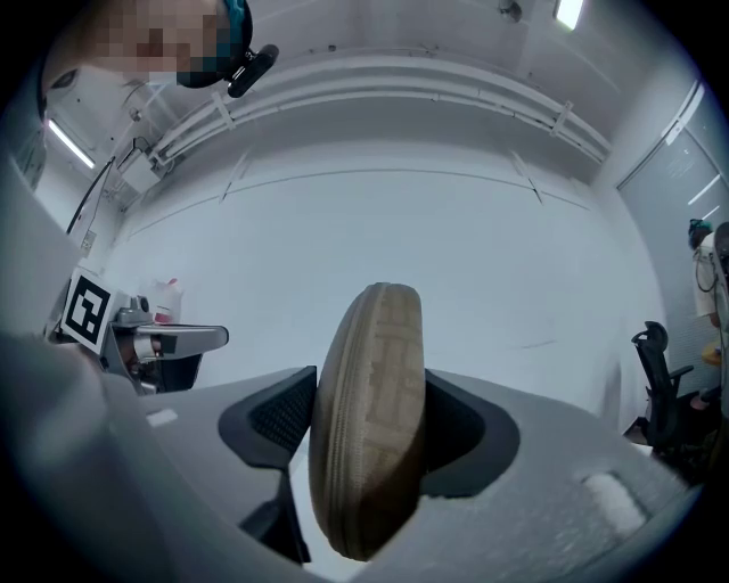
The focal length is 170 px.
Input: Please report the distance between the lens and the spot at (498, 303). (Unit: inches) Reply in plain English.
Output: The distance between the lens and the spot at (498, 303) is 26.2 inches.
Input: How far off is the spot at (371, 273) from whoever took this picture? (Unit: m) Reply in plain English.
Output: The spot at (371, 273) appears at a camera distance of 0.751 meters.
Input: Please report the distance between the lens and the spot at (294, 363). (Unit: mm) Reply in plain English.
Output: The spot at (294, 363) lies at roughly 656 millimeters from the camera.
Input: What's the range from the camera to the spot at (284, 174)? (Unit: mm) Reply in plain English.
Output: The distance between the lens and the spot at (284, 174) is 1003 millimeters.
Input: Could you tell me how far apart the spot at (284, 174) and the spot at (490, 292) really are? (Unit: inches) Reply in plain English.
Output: The real-world distance between the spot at (284, 174) and the spot at (490, 292) is approximately 56.1 inches.
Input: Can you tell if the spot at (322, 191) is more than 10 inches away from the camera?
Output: Yes
